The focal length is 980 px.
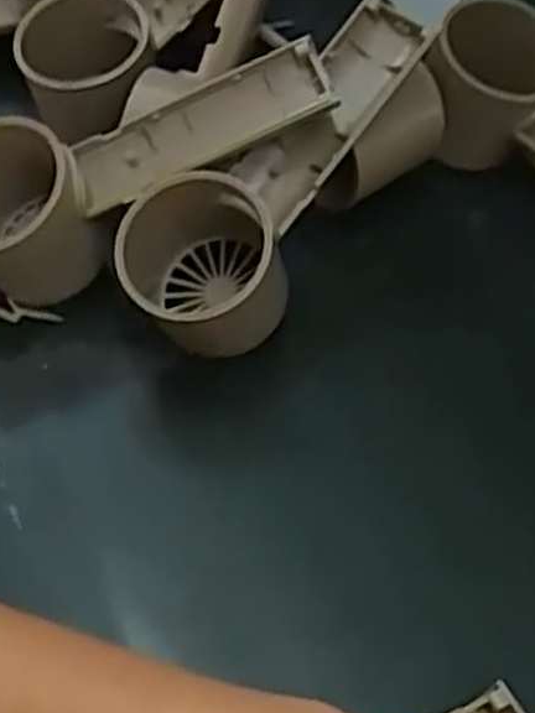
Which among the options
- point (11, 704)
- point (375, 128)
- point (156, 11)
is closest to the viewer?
point (11, 704)

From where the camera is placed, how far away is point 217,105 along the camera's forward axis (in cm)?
39.2

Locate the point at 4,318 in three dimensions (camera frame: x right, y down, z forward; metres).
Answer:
(-0.109, -0.016, 0.403)

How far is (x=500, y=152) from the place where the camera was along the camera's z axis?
0.447 metres

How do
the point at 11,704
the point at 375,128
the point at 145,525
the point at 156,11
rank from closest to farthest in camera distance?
the point at 11,704, the point at 145,525, the point at 375,128, the point at 156,11

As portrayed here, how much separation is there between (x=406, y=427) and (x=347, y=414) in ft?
0.080

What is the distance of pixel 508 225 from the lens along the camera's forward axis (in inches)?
17.62

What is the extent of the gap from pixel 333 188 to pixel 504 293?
0.287 feet

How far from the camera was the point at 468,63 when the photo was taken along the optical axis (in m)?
0.417

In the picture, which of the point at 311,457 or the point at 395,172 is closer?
the point at 311,457

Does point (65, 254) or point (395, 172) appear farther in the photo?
point (395, 172)

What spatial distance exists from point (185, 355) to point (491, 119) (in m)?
0.168

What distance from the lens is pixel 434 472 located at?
38.6cm

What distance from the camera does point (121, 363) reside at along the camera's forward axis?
1.282 feet

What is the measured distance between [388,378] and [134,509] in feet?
0.375

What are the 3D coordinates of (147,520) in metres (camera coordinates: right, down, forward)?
(-0.045, 0.062, 0.369)

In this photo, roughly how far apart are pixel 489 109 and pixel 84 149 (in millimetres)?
172

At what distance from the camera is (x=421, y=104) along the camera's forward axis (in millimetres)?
423

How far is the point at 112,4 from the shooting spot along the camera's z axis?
44.6 centimetres

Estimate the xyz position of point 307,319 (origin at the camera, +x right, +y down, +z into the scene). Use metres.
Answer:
(0.016, -0.015, 0.397)

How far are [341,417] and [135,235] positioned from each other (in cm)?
10.7

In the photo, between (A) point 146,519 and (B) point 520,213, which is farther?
(B) point 520,213

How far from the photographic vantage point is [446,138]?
437 mm
